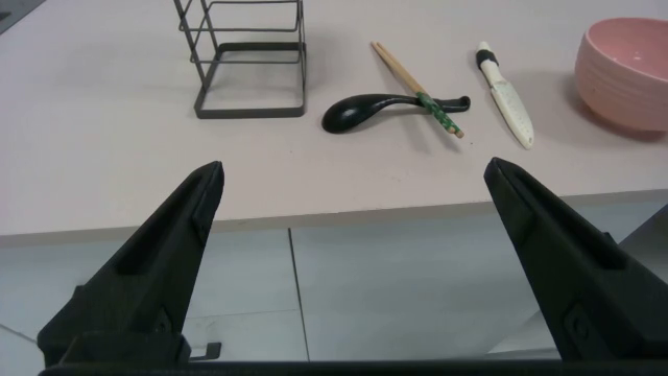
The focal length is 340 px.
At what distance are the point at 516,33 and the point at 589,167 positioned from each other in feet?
0.994

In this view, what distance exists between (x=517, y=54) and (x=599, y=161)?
0.220 meters

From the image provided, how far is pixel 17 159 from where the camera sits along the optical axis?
1.036 feet

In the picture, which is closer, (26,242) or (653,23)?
(26,242)

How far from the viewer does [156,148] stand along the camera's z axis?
32.4cm

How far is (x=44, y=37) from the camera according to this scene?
497mm

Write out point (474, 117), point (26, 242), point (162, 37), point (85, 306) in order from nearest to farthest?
point (85, 306) < point (26, 242) < point (474, 117) < point (162, 37)

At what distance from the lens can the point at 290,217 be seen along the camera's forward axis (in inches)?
10.62

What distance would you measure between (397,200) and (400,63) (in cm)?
23.9

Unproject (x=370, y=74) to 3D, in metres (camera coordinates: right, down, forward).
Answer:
(0.045, -0.142, 0.419)

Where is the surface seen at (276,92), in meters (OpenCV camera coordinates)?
(-0.066, -0.111, 0.387)

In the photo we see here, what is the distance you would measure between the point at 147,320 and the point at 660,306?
0.107 metres

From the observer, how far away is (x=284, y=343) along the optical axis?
0.544m

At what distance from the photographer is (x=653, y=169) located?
12.26 inches

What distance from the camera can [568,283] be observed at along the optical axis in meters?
0.083

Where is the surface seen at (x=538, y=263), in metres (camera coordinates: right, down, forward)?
(0.058, 0.021, 0.096)

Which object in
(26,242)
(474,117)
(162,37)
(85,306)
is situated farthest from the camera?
(162,37)

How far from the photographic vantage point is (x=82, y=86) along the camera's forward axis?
0.401 metres

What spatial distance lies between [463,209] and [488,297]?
26.1 centimetres

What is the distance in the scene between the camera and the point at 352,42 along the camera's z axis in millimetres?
484

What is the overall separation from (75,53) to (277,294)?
1.398 feet

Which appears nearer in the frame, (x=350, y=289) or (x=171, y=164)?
(x=171, y=164)
